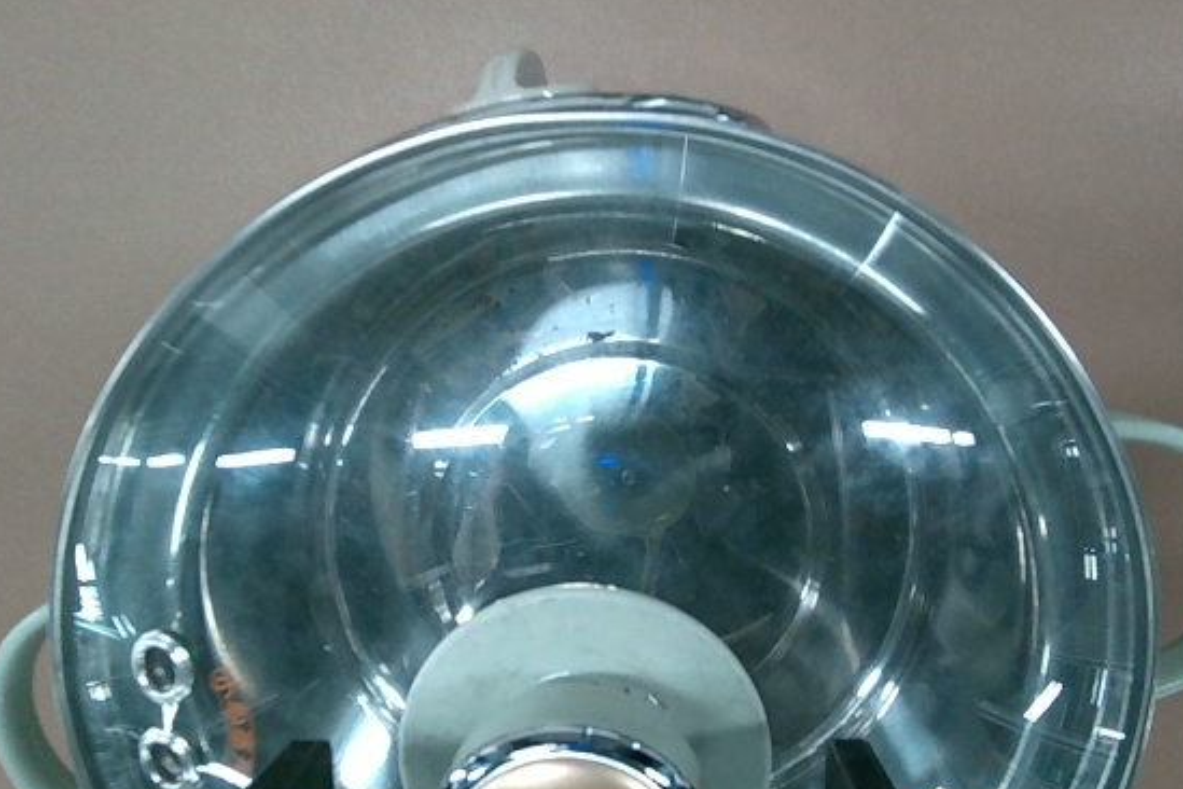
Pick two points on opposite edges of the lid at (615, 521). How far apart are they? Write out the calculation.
Real size ≈ 22.6 cm
Endpoints: (63, 521), (1140, 521)
Apparent size = 1140 − 63 = 1077 px
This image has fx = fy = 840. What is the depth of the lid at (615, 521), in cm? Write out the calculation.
Distance = focal length × real size / apparent size = 840 × 22.6 / 1077 = 17.6 cm
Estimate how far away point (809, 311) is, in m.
0.178
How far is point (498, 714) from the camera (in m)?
0.142
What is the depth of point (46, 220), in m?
0.298
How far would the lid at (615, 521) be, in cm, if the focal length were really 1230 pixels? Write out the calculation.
Distance = focal length × real size / apparent size = 1230 × 22.6 / 1077 = 25.8 cm
